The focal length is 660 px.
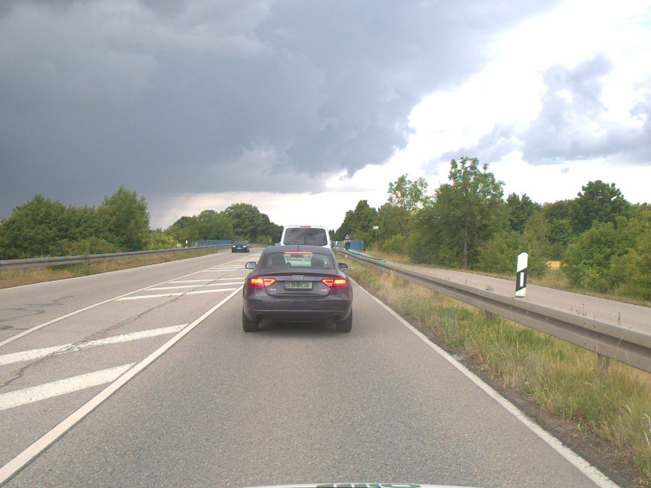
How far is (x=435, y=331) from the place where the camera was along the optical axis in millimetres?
10903

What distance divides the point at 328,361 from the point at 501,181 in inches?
1197

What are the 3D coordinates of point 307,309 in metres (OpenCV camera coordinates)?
(-0.27, 0.95, 10.04)

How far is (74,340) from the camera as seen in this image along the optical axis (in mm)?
9812

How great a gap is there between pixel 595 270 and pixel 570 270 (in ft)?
3.63

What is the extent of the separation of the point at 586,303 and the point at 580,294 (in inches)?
109

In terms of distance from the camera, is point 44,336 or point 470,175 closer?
point 44,336

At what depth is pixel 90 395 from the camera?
21.2 ft

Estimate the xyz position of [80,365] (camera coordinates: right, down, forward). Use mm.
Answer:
(-2946, 1394, 7961)

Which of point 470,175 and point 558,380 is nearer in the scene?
point 558,380

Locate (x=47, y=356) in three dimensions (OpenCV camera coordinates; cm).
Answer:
(-360, 139, 859)

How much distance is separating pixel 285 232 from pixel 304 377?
47.7ft

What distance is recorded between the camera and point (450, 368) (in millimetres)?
7920

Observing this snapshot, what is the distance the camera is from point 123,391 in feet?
21.9

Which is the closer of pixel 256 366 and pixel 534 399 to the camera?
pixel 534 399

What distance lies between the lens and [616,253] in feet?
68.2

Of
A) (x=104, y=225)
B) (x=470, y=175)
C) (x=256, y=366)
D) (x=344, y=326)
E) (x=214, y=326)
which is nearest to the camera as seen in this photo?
(x=256, y=366)

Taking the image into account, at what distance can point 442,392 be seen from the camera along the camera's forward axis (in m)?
6.60

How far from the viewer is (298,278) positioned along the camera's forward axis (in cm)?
1013

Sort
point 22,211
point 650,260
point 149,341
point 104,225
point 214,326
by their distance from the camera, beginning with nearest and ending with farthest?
point 149,341
point 214,326
point 650,260
point 104,225
point 22,211

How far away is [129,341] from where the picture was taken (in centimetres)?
983

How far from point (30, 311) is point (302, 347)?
24.3 ft

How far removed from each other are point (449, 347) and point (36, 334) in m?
6.45
